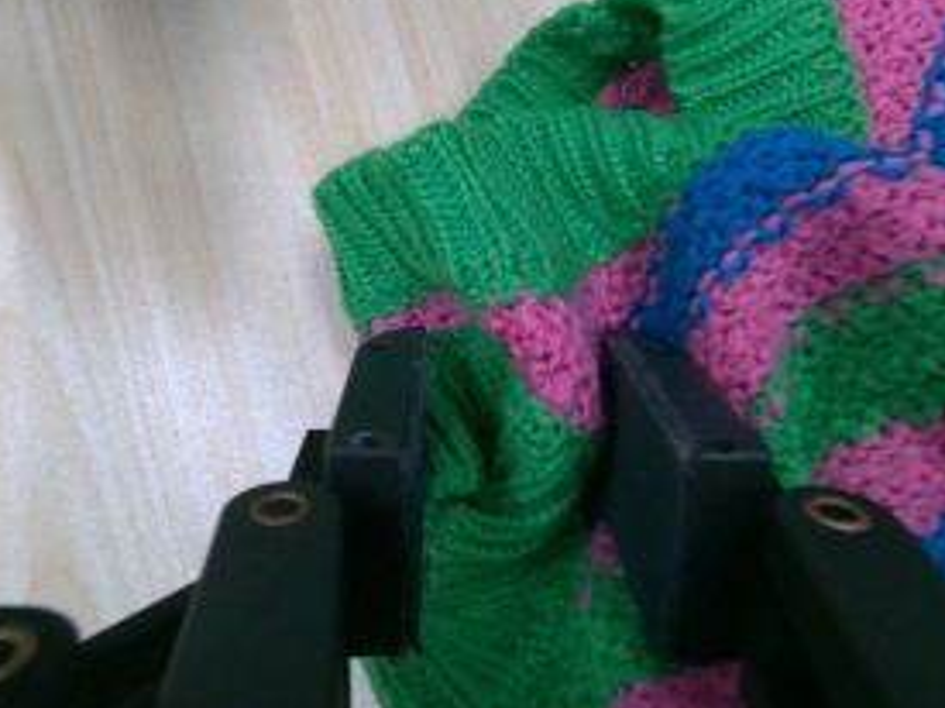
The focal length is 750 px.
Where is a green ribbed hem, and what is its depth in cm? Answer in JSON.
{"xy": [486, 207], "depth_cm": 8.2}
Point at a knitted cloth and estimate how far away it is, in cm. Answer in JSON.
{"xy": [805, 163], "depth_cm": 7.6}
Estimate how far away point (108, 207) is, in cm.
13.5
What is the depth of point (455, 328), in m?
0.088
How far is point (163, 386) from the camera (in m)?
0.125
